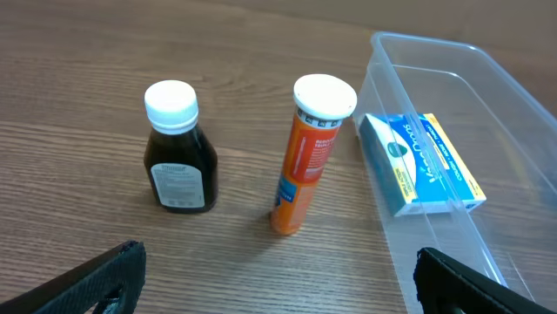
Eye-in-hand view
<question>Image question: is the brown bottle up or down from the white cap at [171, 98]?</question>
<answer>down</answer>
<question>quick one: does the container at [325, 96] move right or left to get to the white cap at [171, 98]?</question>
<answer>left</answer>
<question>Express, in the camera's frame, the shift needed to bring the brown bottle at [180, 155] to the location of the container at [325, 96]: left/right, up/down, forward/back. Answer in m.</question>
<answer>right: 0.089, then up: 0.030, then back: 0.041</answer>
